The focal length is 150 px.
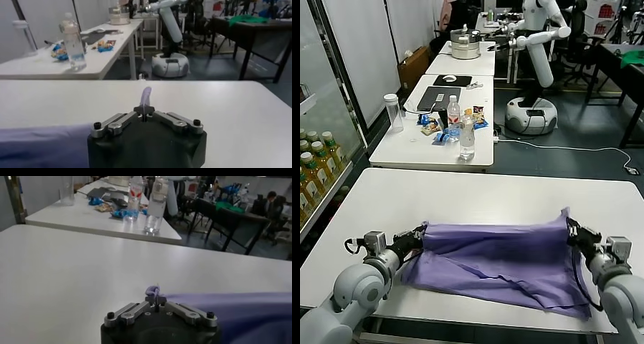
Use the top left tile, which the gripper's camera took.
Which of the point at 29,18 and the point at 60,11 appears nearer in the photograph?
the point at 29,18

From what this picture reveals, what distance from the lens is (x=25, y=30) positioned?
2.811 ft

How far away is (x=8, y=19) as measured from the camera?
5.218 feet

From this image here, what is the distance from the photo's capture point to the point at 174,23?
2.016 meters

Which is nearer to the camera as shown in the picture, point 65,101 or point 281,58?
point 65,101

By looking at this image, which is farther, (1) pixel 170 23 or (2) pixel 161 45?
(2) pixel 161 45

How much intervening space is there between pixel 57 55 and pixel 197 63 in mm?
2497

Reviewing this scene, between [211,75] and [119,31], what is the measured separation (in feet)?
5.224

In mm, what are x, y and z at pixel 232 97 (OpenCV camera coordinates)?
(255, 36, 453)

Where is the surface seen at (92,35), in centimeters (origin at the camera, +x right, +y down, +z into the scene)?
(-51.1, -46.0, 138.2)

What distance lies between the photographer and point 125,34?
1400 mm

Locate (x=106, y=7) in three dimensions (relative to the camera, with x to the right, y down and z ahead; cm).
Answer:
(-117.4, -222.8, 429.7)

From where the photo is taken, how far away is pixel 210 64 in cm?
275.1

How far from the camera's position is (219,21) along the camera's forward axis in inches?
95.11

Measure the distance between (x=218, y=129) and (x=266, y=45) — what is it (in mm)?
2327

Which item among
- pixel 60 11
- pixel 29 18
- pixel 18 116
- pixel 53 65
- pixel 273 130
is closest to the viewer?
pixel 273 130

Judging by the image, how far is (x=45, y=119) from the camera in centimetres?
39.8

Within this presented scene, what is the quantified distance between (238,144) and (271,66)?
9.607ft

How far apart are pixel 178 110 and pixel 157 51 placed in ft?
10.599

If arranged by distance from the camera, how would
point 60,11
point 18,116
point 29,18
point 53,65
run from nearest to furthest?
point 18,116, point 53,65, point 29,18, point 60,11

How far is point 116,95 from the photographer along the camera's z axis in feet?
1.595

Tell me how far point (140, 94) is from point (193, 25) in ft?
11.216

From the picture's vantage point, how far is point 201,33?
3.399 meters
